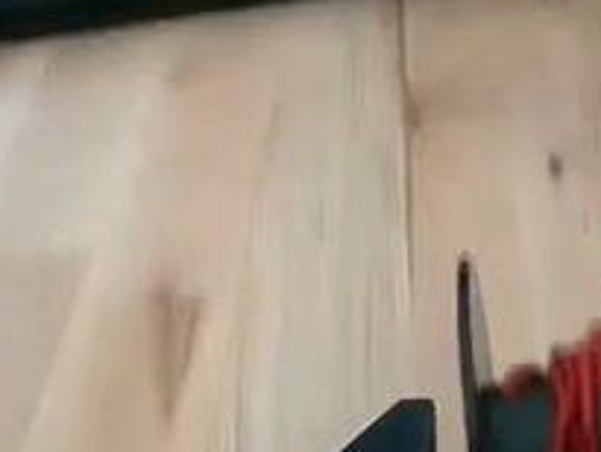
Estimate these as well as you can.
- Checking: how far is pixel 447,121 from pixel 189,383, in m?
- ~0.109 m
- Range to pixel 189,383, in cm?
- ~22.3 cm
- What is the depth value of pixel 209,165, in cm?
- ~28.6 cm
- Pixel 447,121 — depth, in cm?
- ~27.6 cm
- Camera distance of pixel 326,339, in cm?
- ~22.3 cm
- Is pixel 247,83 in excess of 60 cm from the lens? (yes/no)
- No
